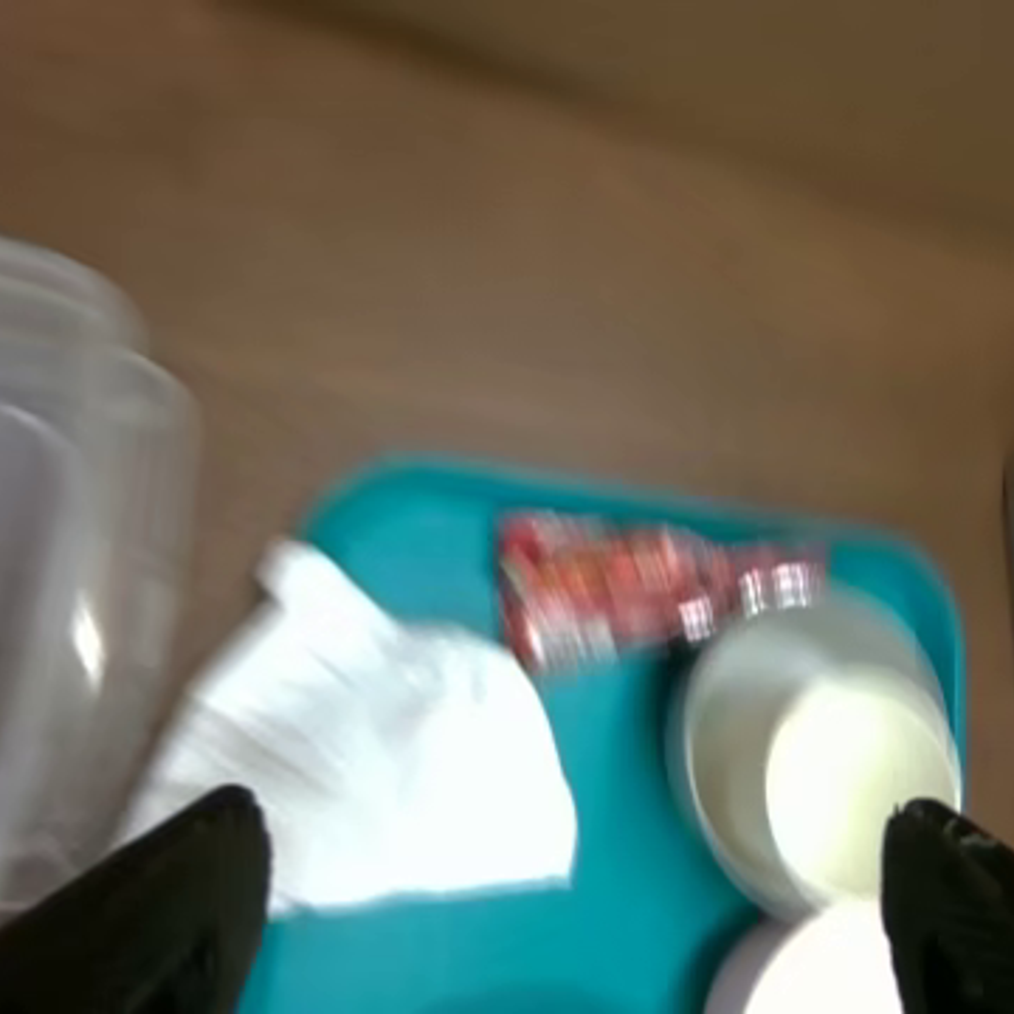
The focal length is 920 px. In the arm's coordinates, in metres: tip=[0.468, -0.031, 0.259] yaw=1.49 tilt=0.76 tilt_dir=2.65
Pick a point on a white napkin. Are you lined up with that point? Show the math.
White napkin: at (367, 716)
Going straight down, the gripper lands at: (336, 753)
Error right in the picture ≈ 0.010 m
Error up in the picture ≈ 0.012 m
Picture right, in the arm's axes = (cos(yaw), sin(yaw)) = (cos(1.49), sin(1.49)) = (0.081, 0.997)
Picture up, in the arm's axes = (-sin(yaw), cos(yaw)) = (-0.997, 0.081)
Move = error right × picture right + error up × picture up = 0.010 × (0.081, 0.997) + 0.012 × (-0.997, 0.081) = (-0.011, 0.011) m
Target = tip + move = (0.468, -0.031) + (-0.011, 0.011) = (0.457, -0.020) m
Distance to move = √((-0.011)² + 0.011²) = 0.016 m
Lined up (within 0.02 m)? 0.016 < 0.02, so yes
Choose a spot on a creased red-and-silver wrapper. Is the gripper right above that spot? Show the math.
Creased red-and-silver wrapper: at (612, 587)
Going straight down, the gripper lands at: (336, 753)
Error right in the picture ≈ 0.107 m
Error up in the picture ≈ 0.065 m
Picture right, in the arm's axes = (cos(yaw), sin(yaw)) = (cos(1.49), sin(1.49)) = (0.081, 0.997)
Picture up, in the arm's axes = (-sin(yaw), cos(yaw)) = (-0.997, 0.081)
Move = error right × picture right + error up × picture up = 0.107 × (0.081, 0.997) + 0.065 × (-0.997, 0.081) = (-0.056, 0.112) m
Target = tip + move = (0.468, -0.031) + (-0.056, 0.112) = (0.412, 0.081) m
Distance to move = √((-0.056)² + 0.112²) = 0.125 m
Lined up (within 0.02 m)? 0.125 ≥ 0.02, so no
